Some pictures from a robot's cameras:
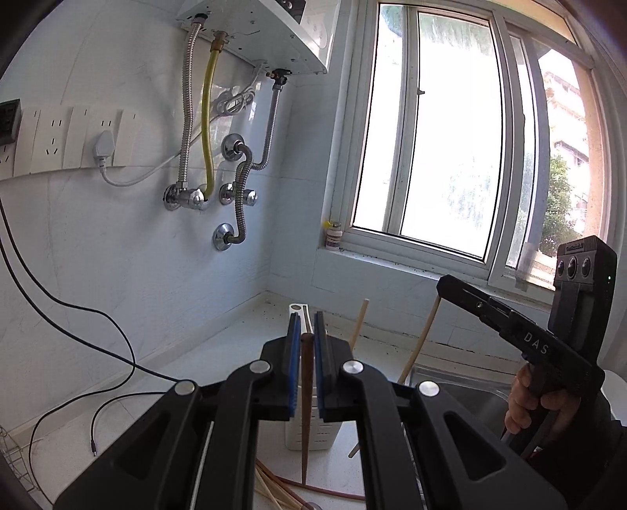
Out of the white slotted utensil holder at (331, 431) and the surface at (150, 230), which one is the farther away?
the surface at (150, 230)

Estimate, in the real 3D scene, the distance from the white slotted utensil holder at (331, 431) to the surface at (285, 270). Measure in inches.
around 20.5 in

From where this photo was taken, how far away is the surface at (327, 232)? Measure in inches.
around 26.8 in

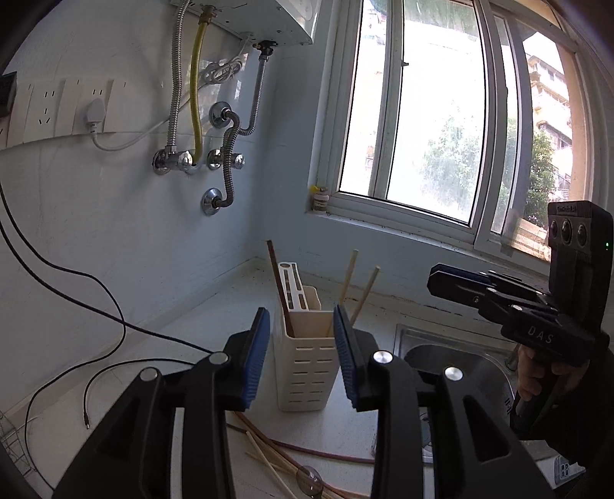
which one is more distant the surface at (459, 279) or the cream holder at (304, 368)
the cream holder at (304, 368)

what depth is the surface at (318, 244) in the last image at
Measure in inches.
around 27.0 in

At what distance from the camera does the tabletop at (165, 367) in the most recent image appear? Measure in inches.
around 13.5 in

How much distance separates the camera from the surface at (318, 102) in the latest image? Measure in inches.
around 21.7 in

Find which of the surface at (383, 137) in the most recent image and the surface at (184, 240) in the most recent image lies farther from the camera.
the surface at (383, 137) in the most recent image

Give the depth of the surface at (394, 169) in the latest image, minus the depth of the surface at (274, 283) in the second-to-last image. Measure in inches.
-4.9 in

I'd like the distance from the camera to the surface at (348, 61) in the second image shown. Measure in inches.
around 20.9 in

